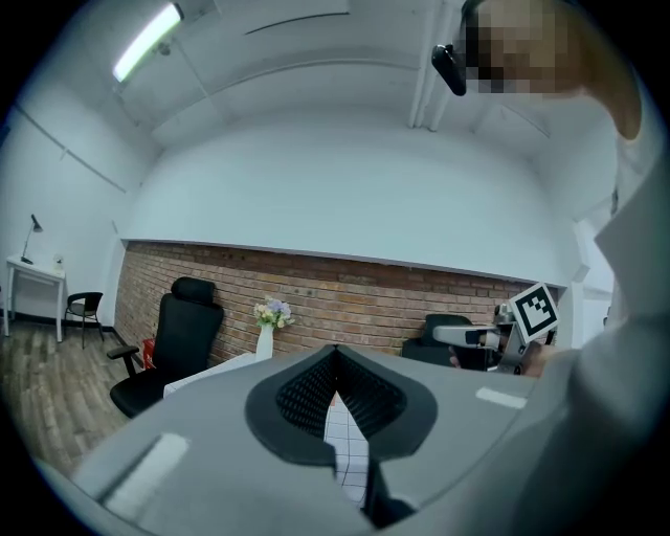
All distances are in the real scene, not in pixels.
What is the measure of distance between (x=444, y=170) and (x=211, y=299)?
1.942 m

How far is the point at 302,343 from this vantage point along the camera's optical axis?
876 millimetres

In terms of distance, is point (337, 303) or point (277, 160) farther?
point (277, 160)

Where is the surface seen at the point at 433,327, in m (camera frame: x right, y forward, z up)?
(0.523, 0.719, -0.316)

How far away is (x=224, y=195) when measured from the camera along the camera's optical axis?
1.032 metres

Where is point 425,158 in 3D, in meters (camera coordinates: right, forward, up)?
(0.715, 0.989, 0.849)

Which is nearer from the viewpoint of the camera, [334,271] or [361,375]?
[361,375]

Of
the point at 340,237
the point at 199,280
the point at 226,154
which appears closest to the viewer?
the point at 340,237

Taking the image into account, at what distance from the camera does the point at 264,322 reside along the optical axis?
2.588ft

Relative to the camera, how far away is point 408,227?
86.1cm

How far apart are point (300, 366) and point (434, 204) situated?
1.151m

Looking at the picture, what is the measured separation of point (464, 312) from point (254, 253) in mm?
1471

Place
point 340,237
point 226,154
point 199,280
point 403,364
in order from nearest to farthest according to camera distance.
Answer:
1. point 403,364
2. point 340,237
3. point 199,280
4. point 226,154

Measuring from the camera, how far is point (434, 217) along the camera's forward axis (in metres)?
0.866

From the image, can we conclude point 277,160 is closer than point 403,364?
No

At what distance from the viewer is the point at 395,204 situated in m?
0.902

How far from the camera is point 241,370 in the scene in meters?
0.067

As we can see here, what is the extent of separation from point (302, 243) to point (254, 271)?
41.2 cm

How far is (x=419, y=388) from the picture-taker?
51 mm

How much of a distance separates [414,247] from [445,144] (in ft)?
3.748

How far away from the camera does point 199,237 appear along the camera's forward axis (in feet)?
3.145

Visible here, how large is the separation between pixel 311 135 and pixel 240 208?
2.850ft

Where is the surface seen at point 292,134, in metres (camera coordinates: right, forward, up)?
(-0.368, 1.144, 1.186)
